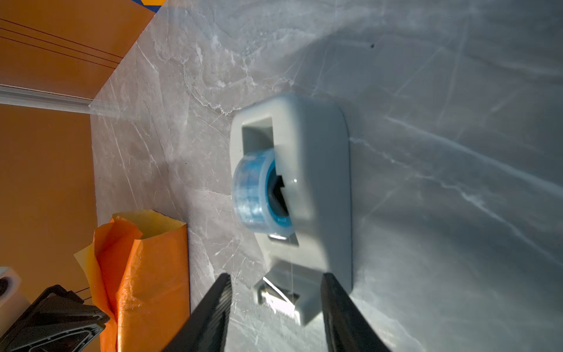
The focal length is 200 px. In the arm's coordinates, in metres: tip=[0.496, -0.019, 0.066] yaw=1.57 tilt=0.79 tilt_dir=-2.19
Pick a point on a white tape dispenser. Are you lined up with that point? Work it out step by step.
White tape dispenser: at (317, 170)
Spot straight below the gripper: (303, 265)
Gap right in the image ≈ 0.013 m
Gap up in the image ≈ 0.051 m
Image right, in the arm's axes = (cos(yaw), sin(yaw)) = (cos(1.57), sin(1.57)) = (0.001, 1.000)
Image up, in the arm's axes = (-sin(yaw), cos(yaw)) = (-1.000, 0.001)
Move = gap right × image right + gap up × image up = 0.013 × (0.001, 1.000) + 0.051 × (-1.000, 0.001) = (-0.051, 0.013) m
Target = tip + move = (0.496, -0.019) + (-0.051, 0.013) = (0.445, -0.006) m
Length of the move = √((-0.051)² + 0.013²) = 0.053 m
Lined up (within 0.02 m)? 0.053 ≥ 0.02, so no
